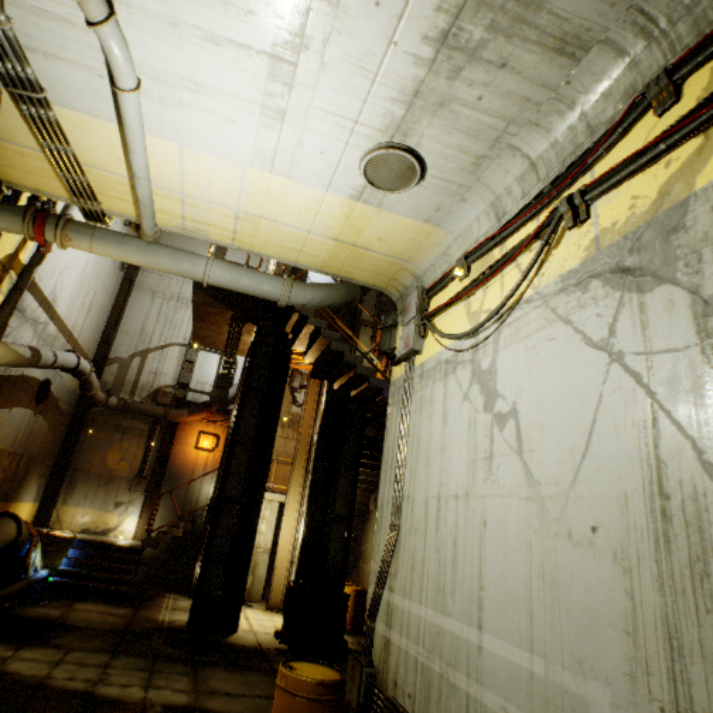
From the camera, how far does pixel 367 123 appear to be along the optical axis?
17.3 ft

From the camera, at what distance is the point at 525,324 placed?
16.2 feet

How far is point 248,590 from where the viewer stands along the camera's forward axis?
50.9 feet

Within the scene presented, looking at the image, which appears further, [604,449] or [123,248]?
[123,248]

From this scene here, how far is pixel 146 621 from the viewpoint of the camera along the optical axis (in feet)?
35.0

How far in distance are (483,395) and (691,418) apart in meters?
2.42

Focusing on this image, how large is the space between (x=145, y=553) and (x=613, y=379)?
1756 centimetres

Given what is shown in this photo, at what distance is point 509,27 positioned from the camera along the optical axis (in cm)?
415

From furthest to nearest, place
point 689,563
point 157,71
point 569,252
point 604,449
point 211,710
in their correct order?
point 211,710 > point 157,71 > point 569,252 > point 604,449 > point 689,563

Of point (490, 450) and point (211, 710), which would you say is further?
point (211, 710)

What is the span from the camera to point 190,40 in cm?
451

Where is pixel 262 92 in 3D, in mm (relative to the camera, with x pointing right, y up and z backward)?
(-1079, 3001, -5009)

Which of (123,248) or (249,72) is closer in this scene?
(249,72)

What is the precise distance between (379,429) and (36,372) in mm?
10253

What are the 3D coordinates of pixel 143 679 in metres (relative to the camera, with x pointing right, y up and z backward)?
(-3.49, -5.27, -7.28)

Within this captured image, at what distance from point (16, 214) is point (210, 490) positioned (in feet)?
43.0

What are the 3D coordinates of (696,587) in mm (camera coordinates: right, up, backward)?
(1967, -1342, -2816)

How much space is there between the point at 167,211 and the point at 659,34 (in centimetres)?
661

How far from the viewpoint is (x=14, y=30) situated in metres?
4.57

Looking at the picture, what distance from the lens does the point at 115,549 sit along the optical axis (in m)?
14.0

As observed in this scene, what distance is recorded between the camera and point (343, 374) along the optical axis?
1261 centimetres

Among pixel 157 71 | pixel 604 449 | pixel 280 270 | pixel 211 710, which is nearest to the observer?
pixel 604 449

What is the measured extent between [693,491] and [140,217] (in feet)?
24.9
